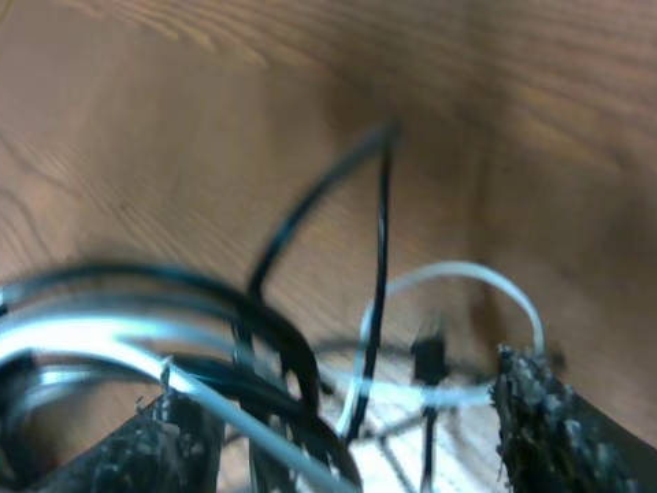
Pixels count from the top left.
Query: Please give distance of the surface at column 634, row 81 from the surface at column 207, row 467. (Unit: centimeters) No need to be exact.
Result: ~26 centimetres
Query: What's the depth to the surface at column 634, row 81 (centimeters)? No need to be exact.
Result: ~22 centimetres
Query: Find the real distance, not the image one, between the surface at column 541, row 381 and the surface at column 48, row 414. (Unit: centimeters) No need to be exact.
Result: ~44 centimetres
